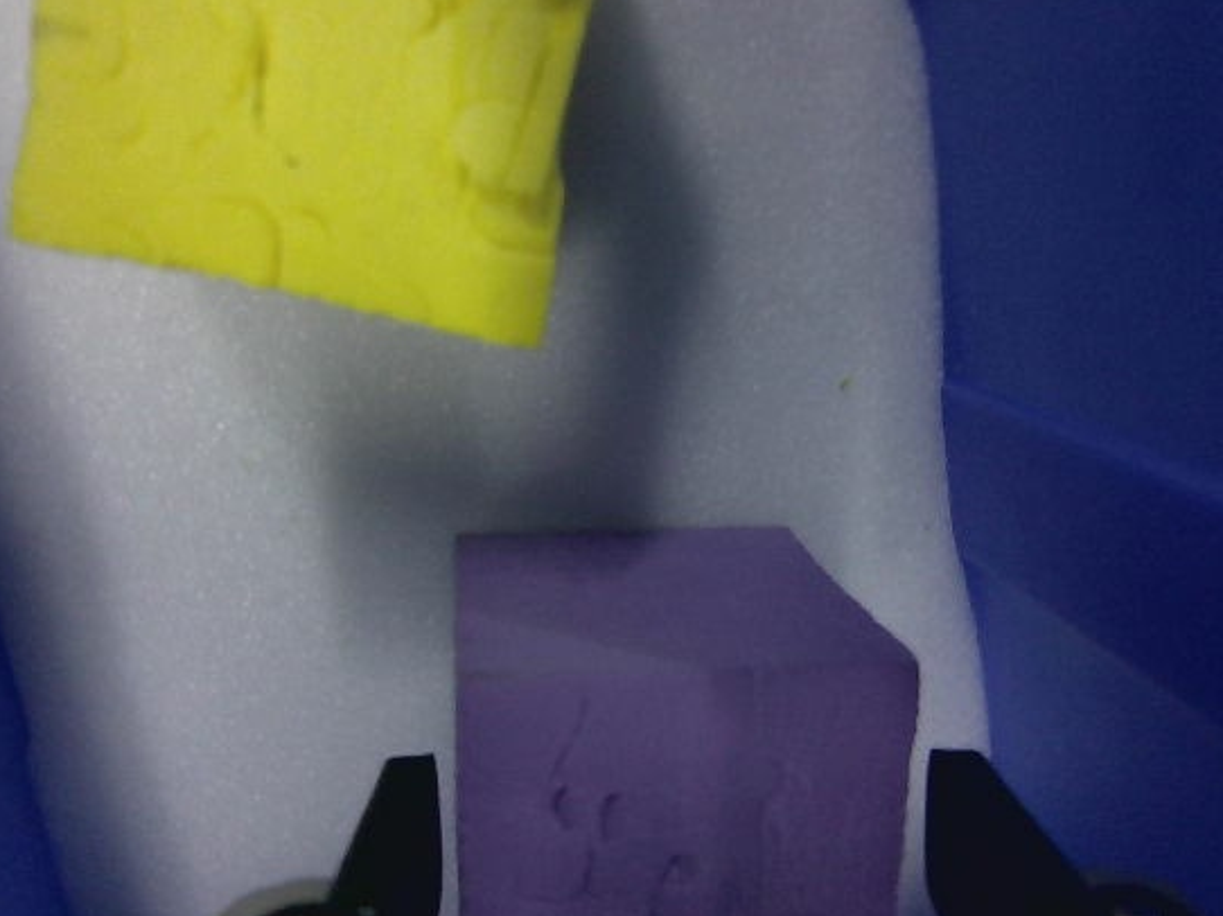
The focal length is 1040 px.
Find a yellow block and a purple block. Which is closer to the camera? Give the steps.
Yellow block: at (310, 84), depth ≈ 10.6 cm
Purple block: at (682, 763), depth ≈ 12.8 cm
Depths: 10.6 < 12.8
Closer: yellow block
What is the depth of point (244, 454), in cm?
17.2
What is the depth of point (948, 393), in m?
0.18
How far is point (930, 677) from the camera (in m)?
0.19
